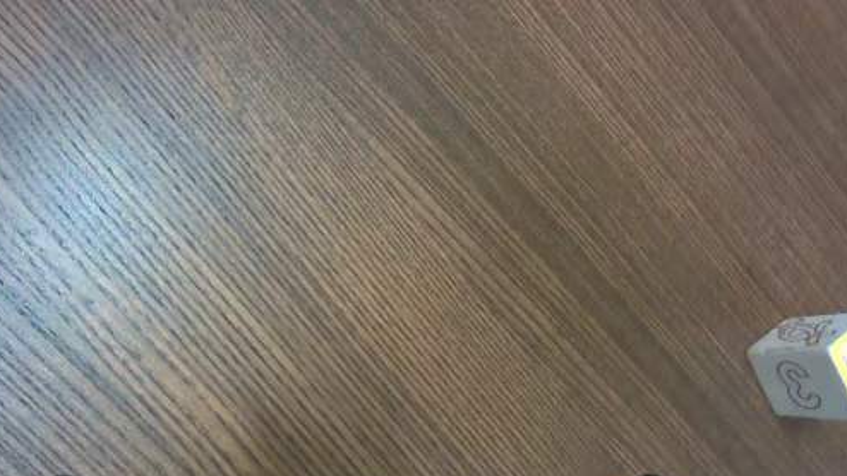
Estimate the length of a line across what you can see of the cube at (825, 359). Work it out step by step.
Physical size ≈ 3.9 cm
Edge pixels: (822, 315), (830, 417)
Size in the image = √((830 − 822)² + (417 − 315)²) = 102 px
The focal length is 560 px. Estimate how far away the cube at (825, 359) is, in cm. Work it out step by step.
Distance from the camera = focal length × physical size ÷ size in the image = 560 × 3.9 ÷ 102 = 21.4 cm
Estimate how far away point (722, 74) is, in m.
0.242
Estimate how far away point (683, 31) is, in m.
0.238
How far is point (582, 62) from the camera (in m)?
0.218
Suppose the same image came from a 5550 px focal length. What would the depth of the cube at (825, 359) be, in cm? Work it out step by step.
Distance from the camera = focal length × physical size ÷ size in the image = 5550 × 3.9 ÷ 102 = 212.2 cm
